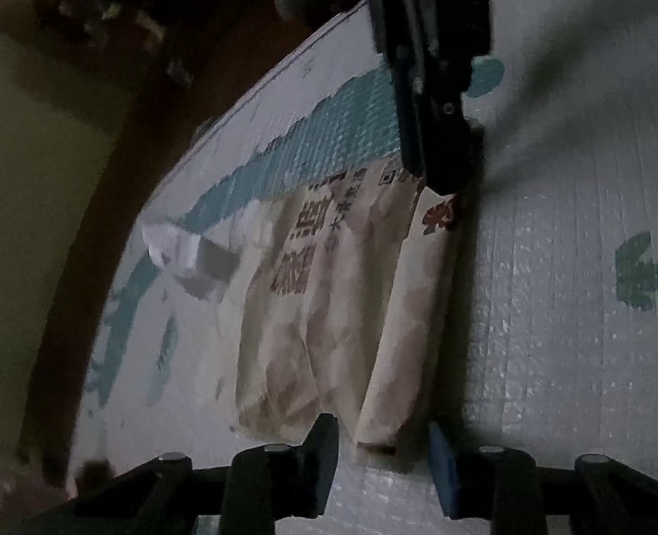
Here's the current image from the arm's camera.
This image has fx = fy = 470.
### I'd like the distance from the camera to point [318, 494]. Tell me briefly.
About 108 mm from the camera.

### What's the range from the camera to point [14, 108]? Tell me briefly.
1420 mm or so.

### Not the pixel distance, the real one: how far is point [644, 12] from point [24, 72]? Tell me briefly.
That's roughly 1969 mm.

